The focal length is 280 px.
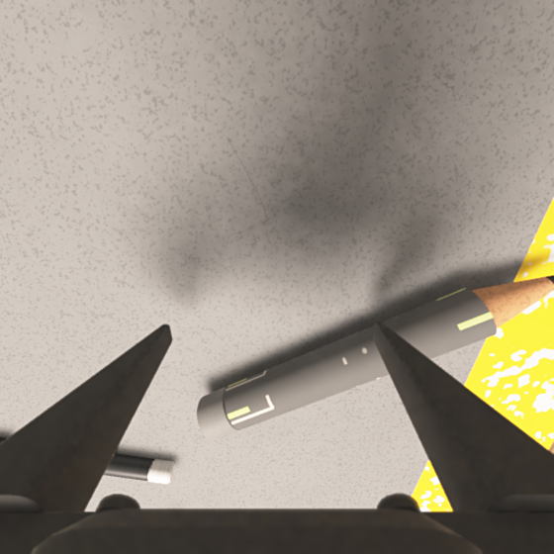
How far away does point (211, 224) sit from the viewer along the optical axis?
9.3cm

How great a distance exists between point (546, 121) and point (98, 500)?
0.259 m

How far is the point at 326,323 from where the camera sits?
0.354 feet

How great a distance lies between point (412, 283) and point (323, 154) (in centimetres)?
5.5

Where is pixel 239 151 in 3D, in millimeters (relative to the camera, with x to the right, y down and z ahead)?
(-11, -38, 84)

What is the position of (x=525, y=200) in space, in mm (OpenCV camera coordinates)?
(79, -24, 88)

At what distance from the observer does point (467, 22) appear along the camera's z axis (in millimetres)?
71

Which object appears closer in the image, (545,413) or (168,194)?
(168,194)

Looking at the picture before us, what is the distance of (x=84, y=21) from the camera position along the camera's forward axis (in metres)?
0.072

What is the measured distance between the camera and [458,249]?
9.5 centimetres

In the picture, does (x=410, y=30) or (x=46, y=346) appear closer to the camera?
(x=410, y=30)

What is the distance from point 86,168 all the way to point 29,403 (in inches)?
4.49

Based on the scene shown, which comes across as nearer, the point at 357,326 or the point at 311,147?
the point at 311,147

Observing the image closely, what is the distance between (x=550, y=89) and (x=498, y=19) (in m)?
0.024

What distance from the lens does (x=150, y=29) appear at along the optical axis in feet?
0.238

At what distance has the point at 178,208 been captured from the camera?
0.298 ft

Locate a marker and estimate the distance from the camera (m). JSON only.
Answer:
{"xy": [362, 356], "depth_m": 0.095}

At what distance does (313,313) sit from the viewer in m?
0.106
